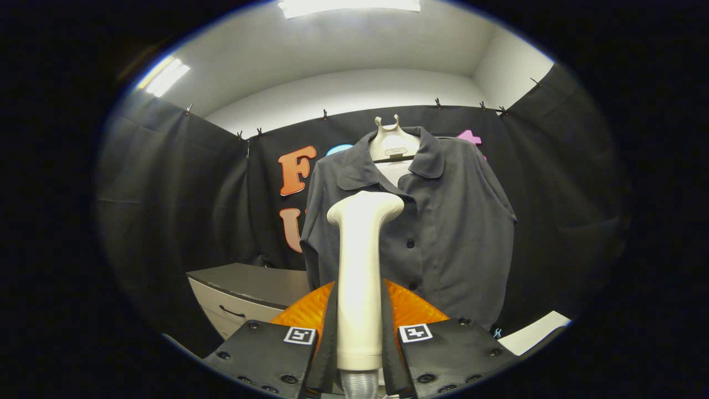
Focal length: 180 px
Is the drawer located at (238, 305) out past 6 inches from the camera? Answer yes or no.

yes

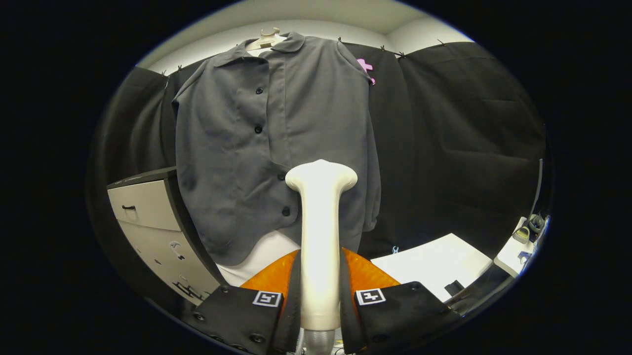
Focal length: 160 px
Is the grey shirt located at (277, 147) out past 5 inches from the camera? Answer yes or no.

yes

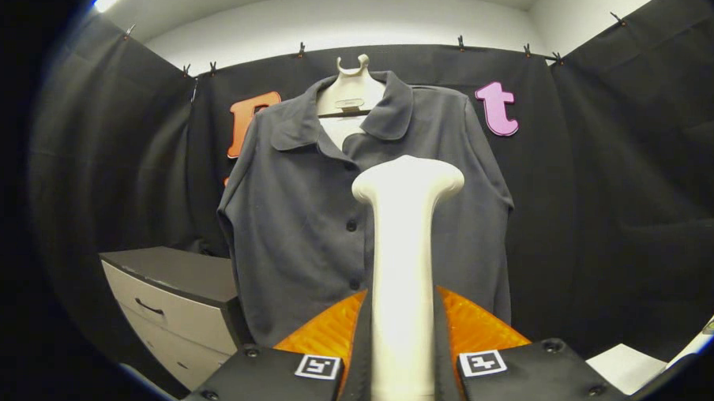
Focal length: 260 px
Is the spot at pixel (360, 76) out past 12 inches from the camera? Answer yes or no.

yes

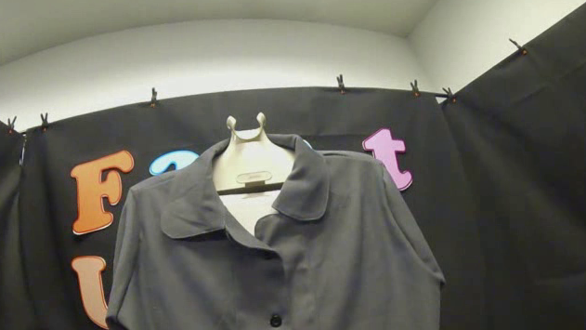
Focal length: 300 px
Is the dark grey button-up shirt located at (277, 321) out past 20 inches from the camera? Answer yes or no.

no

